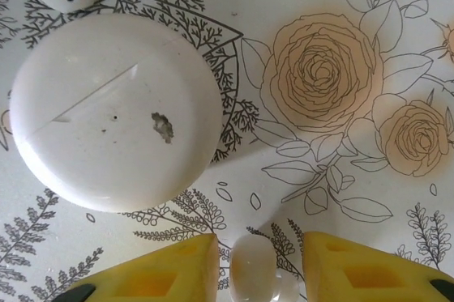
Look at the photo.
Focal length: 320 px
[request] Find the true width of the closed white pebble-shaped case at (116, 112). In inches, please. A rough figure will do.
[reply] Close to 2 inches.
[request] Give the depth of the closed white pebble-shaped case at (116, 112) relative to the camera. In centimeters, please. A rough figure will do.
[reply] Close to 7 centimeters.
